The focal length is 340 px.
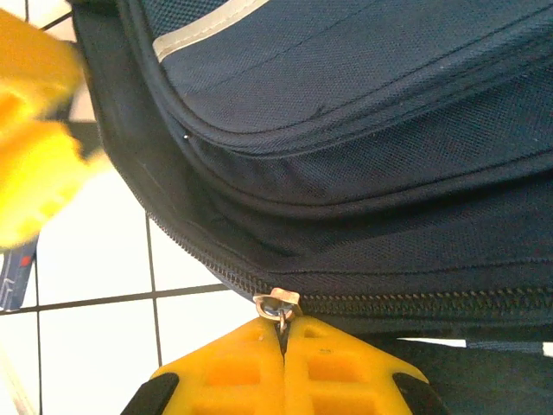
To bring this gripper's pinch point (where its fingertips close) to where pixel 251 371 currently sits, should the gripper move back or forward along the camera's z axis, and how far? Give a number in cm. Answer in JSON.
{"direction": "back", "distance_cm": 2.3}

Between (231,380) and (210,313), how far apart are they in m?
0.11

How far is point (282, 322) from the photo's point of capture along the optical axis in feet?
0.28

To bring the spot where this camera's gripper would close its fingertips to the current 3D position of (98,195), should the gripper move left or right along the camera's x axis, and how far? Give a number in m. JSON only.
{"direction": "left", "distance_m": 0.113}

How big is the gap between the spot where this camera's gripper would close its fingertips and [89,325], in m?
0.17

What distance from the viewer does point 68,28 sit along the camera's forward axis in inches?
9.29

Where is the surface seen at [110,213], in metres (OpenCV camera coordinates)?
(-0.101, 0.001, 0.207)

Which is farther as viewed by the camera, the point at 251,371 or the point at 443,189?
the point at 443,189

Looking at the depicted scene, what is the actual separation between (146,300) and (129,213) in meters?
0.05

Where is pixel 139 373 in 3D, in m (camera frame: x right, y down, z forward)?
(-0.076, 0.091, 0.189)

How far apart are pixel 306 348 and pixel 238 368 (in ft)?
0.05

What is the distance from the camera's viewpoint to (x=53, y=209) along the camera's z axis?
0.16 metres

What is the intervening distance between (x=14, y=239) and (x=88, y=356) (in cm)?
9.5

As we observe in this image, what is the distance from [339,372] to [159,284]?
141mm

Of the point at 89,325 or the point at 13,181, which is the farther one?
the point at 89,325

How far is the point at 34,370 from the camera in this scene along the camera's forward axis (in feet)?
0.72

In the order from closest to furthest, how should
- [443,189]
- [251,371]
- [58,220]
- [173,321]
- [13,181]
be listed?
1. [251,371]
2. [443,189]
3. [13,181]
4. [173,321]
5. [58,220]

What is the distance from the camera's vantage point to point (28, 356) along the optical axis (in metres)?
0.22

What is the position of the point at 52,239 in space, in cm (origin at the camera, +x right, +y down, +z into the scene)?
(-14.9, 1.9, 22.4)

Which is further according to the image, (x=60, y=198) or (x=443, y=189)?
(x=60, y=198)

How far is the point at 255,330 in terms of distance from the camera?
82mm

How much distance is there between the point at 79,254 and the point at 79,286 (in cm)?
2.0

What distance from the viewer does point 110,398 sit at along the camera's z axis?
0.20 meters

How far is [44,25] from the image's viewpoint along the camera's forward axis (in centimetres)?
24.7

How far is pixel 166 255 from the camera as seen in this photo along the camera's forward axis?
7.41 inches

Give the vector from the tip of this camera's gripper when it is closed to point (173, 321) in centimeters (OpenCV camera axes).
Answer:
(-5.8, 2.5, 9.0)

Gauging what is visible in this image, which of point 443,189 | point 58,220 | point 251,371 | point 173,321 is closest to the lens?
point 251,371
